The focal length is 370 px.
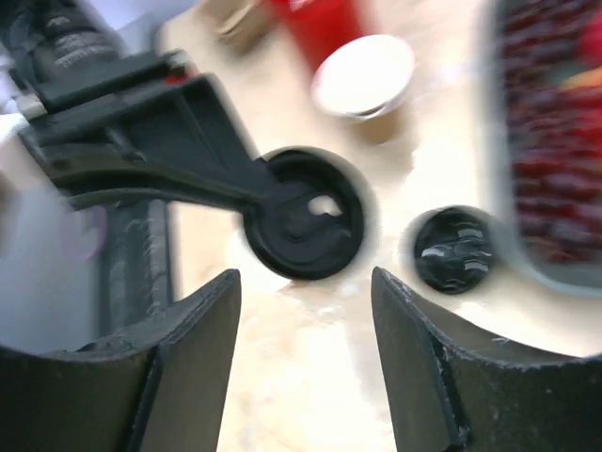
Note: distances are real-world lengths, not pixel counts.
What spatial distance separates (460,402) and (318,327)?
0.38 m

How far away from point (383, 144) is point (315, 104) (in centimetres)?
12.2

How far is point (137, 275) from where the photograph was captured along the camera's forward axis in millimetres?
542

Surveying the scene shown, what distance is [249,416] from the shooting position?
0.43m

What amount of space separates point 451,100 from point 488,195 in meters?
0.14

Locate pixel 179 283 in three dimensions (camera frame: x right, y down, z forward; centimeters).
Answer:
(-18.1, 7.3, 51.8)

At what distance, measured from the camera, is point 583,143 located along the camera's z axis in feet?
1.14

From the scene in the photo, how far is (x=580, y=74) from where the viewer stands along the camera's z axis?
0.37 meters

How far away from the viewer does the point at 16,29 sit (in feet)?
0.66

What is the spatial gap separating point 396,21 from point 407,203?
27.6 cm

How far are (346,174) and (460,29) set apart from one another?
0.37 meters

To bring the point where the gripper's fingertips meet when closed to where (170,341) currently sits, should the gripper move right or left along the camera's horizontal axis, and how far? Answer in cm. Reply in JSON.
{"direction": "left", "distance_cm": 2.7}

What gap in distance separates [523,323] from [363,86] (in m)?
0.29

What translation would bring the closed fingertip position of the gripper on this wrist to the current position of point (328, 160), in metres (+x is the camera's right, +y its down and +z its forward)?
(0.015, -0.064, 0.093)

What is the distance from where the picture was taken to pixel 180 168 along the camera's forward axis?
20.7cm

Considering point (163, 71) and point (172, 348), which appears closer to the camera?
point (172, 348)

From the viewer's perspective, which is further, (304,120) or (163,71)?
(304,120)

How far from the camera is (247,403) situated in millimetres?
437

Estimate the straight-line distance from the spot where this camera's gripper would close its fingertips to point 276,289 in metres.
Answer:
0.32

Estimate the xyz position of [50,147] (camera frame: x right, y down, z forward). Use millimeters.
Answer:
(-125, -41, 177)

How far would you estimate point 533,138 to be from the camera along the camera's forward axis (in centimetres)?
37.2

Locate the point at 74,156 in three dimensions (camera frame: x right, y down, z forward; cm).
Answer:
(-11.7, -3.7, 18.3)

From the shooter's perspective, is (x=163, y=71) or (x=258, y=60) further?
(x=258, y=60)

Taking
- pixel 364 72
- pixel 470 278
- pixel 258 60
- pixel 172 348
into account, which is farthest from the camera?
pixel 258 60

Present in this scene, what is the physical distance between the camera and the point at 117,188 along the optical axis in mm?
221

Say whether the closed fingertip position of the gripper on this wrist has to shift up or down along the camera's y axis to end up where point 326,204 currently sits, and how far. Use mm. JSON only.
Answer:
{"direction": "up", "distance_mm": 36}

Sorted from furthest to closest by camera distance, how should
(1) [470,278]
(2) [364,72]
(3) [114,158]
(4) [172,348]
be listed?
(2) [364,72]
(1) [470,278]
(3) [114,158]
(4) [172,348]
